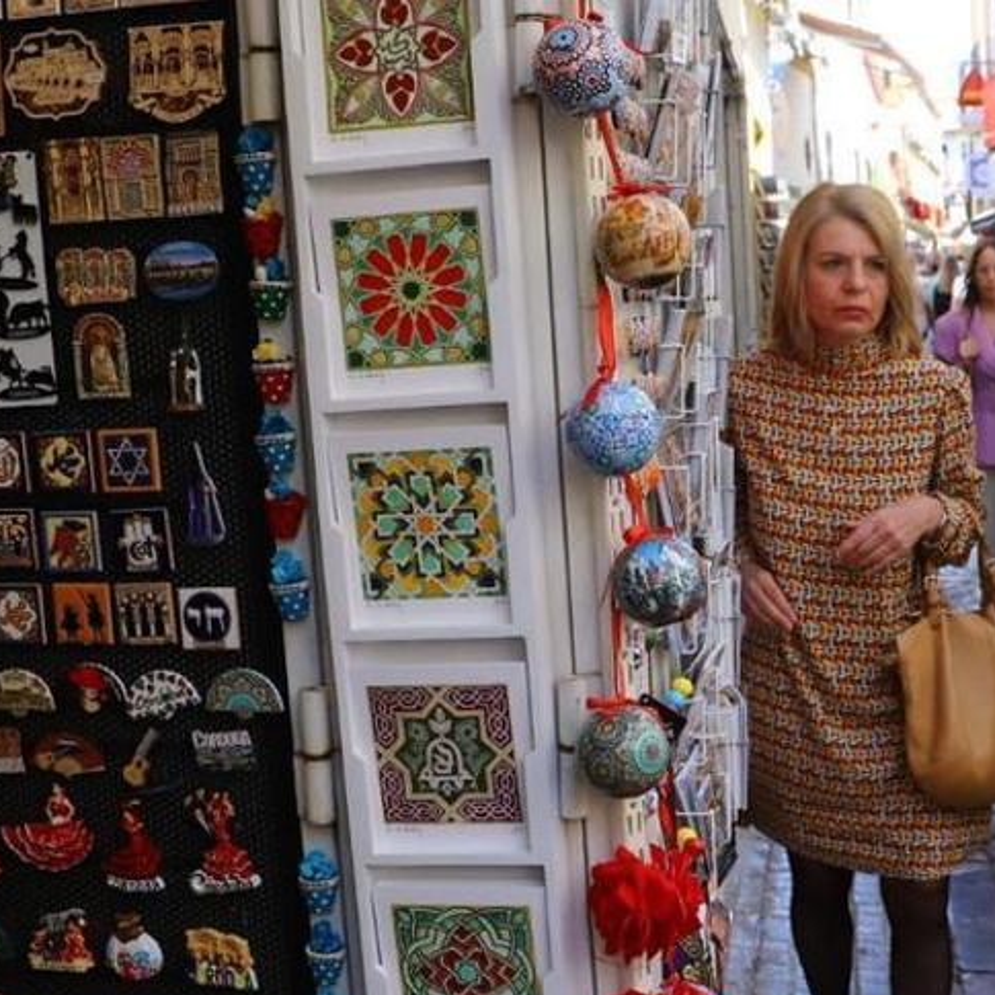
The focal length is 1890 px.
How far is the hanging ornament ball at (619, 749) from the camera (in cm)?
277.1
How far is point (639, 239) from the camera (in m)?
2.701
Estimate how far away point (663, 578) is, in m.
2.768
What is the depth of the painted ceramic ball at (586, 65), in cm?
258.8
